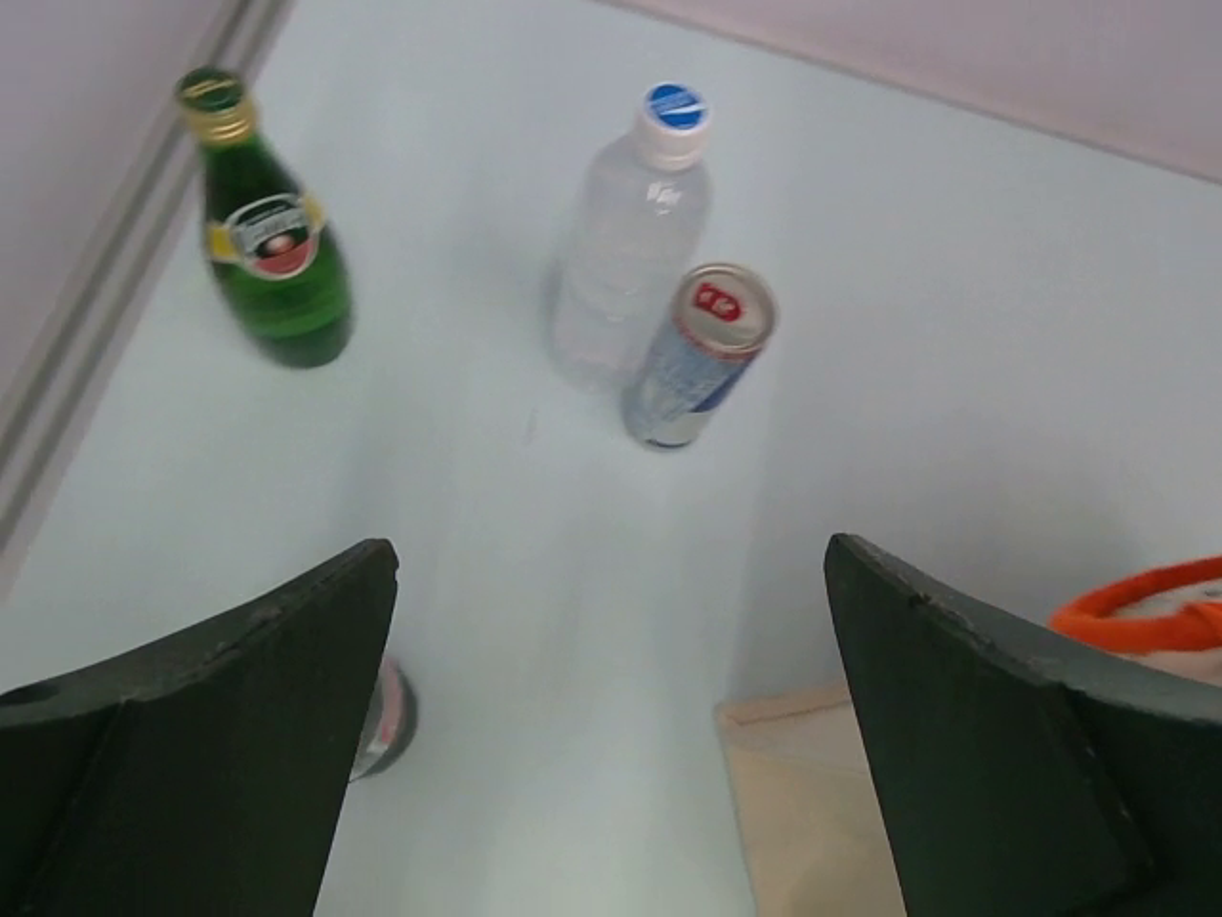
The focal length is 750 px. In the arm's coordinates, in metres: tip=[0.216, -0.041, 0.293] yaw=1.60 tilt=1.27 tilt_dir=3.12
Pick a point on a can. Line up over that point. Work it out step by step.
Can: pixel (718, 325)
Going straight down, the gripper lands at: (524, 689)
Offset right in the image ≈ 0.080 m
Offset up in the image ≈ 0.160 m
Image right, in the arm's axes = (cos(yaw), sin(yaw)) = (cos(1.60), sin(1.60)) = (-0.029, 1.000)
Image up, in the arm's axes = (-sin(yaw), cos(yaw)) = (-1.000, -0.029)
Move = offset right × image right + offset up × image up = 0.080 × (-0.029, 1.000) + 0.160 × (-1.000, -0.029) = (-0.162, 0.075) m
New position = tip + move = (0.216, -0.041) + (-0.162, 0.075) = (0.054, 0.034) m
Length of the move = √((-0.162)² + 0.075²) = 0.179 m
Lined up before moving (within 0.02 m)? 0.179 ≥ 0.02, so no
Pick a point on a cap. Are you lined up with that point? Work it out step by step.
Cap: pixel (673, 115)
Going straight down, the gripper lands at: (524, 689)
Offset right in the image ≈ 0.039 m
Offset up in the image ≈ 0.207 m
Image right, in the arm's axes = (cos(yaw), sin(yaw)) = (cos(1.60), sin(1.60)) = (-0.029, 1.000)
Image up, in the arm's axes = (-sin(yaw), cos(yaw)) = (-1.000, -0.029)
Move = offset right × image right + offset up × image up = 0.039 × (-0.029, 1.000) + 0.207 × (-1.000, -0.029) = (-0.208, 0.033) m
New position = tip + move = (0.216, -0.041) + (-0.208, 0.033) = (0.008, -0.008) m
Length of the move = √((-0.208)² + 0.033²) = 0.211 m
Lined up (within 0.02 m)? 0.211 ≥ 0.02, so no
